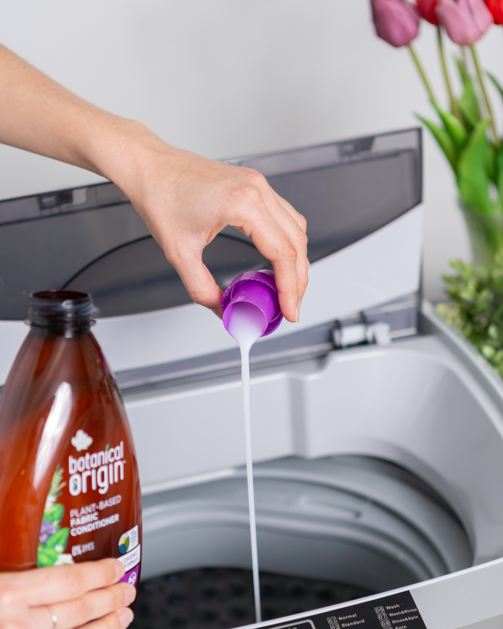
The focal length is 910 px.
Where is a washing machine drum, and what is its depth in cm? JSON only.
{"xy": [311, 524], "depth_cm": 83.1}
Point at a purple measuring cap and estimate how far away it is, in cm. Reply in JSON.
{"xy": [255, 296], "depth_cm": 62.9}
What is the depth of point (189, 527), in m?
0.837
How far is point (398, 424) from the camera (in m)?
0.827
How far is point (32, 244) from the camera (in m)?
0.733
